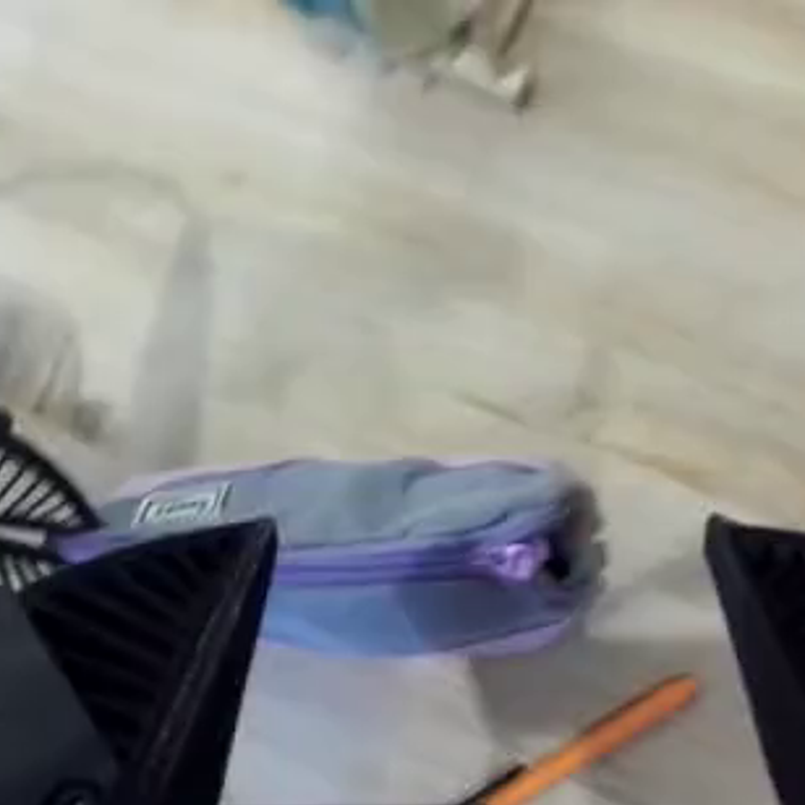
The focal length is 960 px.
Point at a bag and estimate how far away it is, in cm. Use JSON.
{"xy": [440, 552], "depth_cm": 33.9}
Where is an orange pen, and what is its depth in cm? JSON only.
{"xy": [649, 709], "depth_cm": 40.2}
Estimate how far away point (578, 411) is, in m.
0.432
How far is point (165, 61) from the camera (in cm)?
48.9
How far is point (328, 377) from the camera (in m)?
0.454
